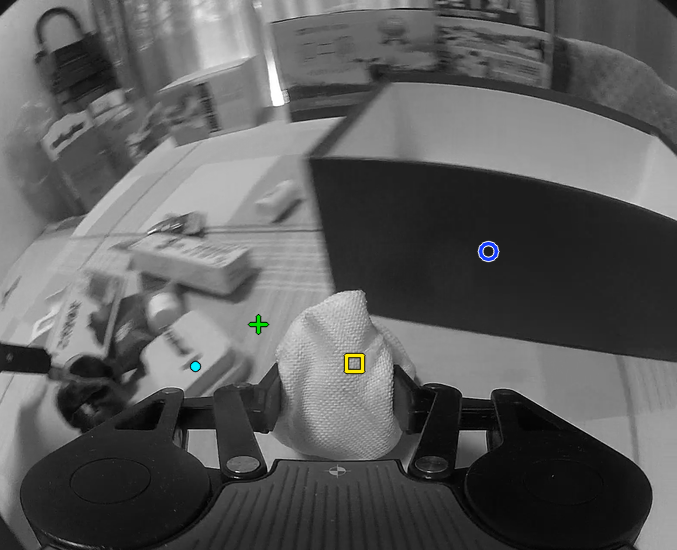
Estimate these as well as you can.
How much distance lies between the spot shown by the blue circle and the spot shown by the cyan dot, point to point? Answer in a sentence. The distance from the spot shown by the blue circle to the spot shown by the cyan dot is 18.3 cm.
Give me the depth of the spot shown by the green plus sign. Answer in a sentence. The scene depth at the spot shown by the green plus sign is 23.8 cm.
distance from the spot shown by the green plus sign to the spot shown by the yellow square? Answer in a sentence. From the spot shown by the green plus sign to the spot shown by the yellow square it is 13.9 cm.
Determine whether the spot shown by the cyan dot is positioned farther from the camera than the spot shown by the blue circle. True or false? true
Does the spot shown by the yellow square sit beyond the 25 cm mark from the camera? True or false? false
